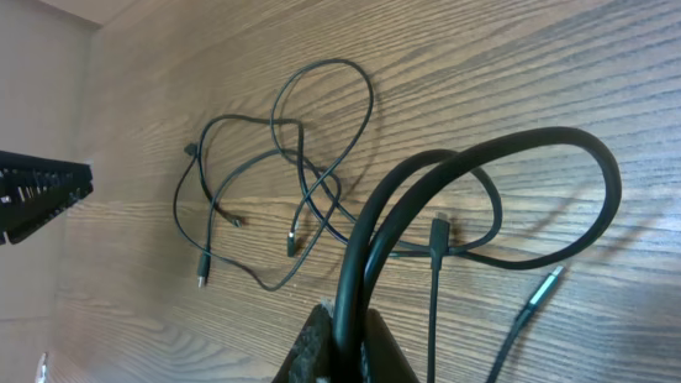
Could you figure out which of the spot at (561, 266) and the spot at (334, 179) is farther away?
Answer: The spot at (334, 179).
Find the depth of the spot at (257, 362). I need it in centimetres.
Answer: Around 41.0 cm.
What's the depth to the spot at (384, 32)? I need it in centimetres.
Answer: Around 34.8 cm.
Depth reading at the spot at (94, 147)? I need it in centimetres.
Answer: Around 79.9 cm.
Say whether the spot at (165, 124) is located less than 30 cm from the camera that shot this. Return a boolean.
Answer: False
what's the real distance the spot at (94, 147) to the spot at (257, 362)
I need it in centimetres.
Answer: Around 61.4 cm.
